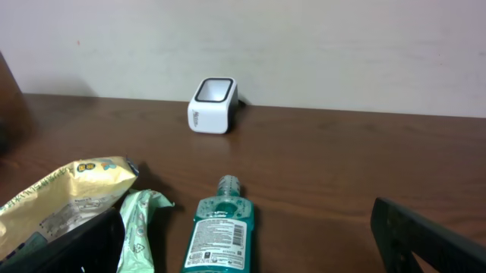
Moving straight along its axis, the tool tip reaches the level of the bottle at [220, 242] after 107 mm.
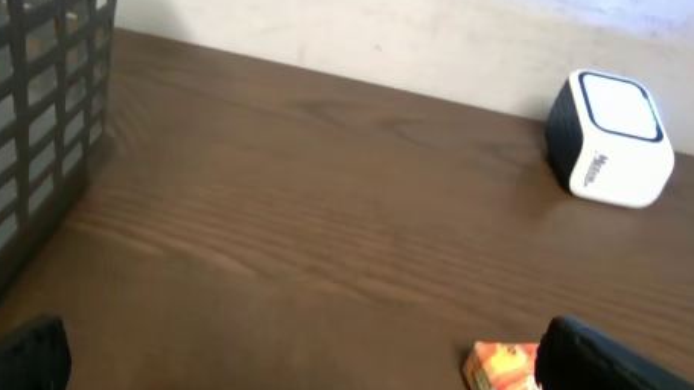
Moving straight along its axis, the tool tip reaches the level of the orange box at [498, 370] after 114 mm.
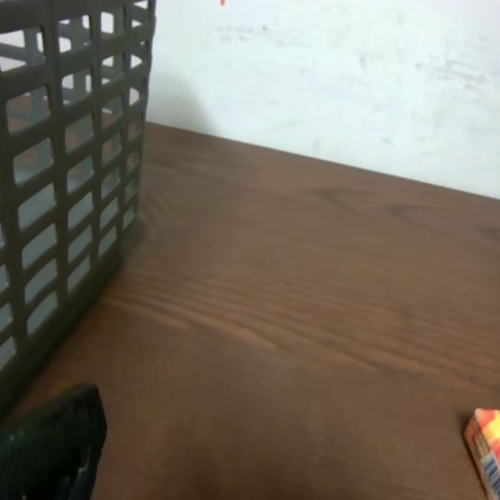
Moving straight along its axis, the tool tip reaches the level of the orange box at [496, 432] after 116 mm.
